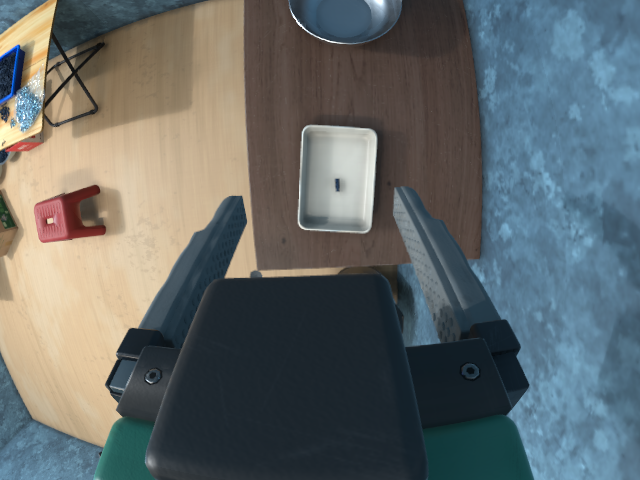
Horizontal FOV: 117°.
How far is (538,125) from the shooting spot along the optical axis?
325mm

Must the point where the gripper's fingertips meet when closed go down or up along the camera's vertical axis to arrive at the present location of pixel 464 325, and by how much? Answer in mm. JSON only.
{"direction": "down", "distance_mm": 43}

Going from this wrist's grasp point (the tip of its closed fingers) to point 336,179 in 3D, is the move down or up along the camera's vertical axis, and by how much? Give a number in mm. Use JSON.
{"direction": "up", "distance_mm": 80}

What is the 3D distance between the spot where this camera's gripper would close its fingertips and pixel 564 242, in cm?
32.4

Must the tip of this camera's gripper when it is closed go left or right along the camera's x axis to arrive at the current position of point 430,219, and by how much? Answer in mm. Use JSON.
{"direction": "right", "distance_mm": 48}

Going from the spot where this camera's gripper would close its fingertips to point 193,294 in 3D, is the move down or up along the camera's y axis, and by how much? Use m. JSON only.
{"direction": "down", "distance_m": 0.038}

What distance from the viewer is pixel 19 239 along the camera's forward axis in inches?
55.19

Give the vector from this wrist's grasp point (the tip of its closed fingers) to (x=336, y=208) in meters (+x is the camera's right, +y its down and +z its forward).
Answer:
(0.029, -0.034, 0.360)

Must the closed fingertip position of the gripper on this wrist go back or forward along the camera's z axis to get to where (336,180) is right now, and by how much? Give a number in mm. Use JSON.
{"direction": "forward", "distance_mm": 343}

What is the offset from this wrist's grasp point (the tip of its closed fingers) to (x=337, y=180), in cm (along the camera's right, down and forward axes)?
(3.0, -7.9, 34.2)

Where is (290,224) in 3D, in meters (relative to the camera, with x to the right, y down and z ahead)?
(-0.051, -0.027, 0.539)

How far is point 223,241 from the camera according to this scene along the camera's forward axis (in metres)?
0.132

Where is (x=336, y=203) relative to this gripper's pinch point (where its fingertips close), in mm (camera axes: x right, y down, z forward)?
(28, -42, 358)

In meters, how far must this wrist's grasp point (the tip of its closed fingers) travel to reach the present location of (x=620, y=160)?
0.295

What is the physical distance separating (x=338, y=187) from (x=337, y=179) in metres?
0.013

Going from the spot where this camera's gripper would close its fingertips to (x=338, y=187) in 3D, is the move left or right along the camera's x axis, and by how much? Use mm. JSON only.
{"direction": "right", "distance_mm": 31}

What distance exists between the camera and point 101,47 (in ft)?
3.651

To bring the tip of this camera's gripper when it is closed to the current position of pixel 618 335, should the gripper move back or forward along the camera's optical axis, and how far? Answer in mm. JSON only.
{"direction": "forward", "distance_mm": 32}
